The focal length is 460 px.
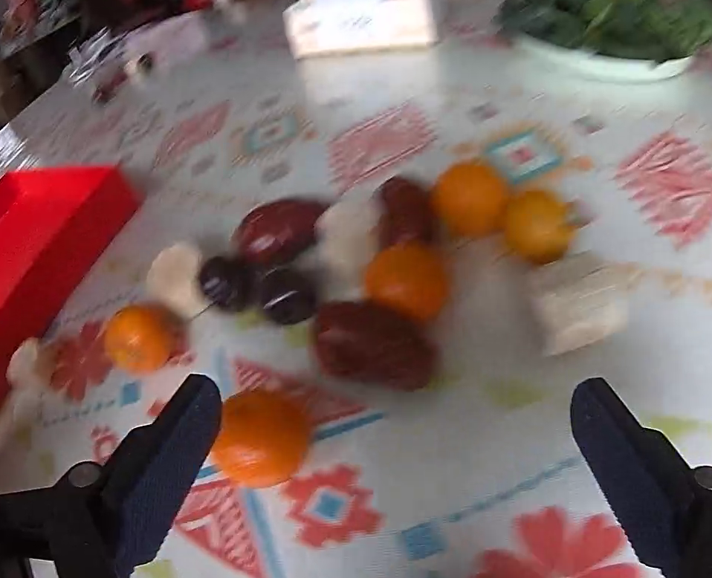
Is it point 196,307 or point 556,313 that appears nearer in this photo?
point 556,313

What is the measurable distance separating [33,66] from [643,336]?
488.6cm

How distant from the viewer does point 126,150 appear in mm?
387

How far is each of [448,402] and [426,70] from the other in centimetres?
28.5

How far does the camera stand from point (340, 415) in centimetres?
17.3

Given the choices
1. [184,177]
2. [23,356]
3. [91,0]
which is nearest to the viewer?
[23,356]

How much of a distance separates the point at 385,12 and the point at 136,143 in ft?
0.867

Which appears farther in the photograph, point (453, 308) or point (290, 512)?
point (453, 308)

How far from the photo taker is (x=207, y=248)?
0.844 feet

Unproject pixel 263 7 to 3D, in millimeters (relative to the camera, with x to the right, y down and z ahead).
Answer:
(-163, -458, 641)

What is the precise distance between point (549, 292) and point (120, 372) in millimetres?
205

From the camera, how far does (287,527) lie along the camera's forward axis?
0.486 ft

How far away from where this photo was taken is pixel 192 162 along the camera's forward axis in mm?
330

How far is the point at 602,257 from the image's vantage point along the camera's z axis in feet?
0.615

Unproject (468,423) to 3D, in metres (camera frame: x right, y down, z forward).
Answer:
(0.040, 0.050, 0.158)

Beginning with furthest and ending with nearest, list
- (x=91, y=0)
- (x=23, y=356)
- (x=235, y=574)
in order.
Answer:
(x=91, y=0)
(x=23, y=356)
(x=235, y=574)

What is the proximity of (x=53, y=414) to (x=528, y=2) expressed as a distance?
17.99 inches

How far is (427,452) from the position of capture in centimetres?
15.5

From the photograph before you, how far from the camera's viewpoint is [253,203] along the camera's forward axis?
27.4 centimetres

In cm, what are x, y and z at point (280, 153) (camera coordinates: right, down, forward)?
(-5.4, -9.3, 30.6)

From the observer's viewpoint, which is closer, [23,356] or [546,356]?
[546,356]

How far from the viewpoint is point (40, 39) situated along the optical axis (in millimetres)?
3001

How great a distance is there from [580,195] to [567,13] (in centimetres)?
18.7
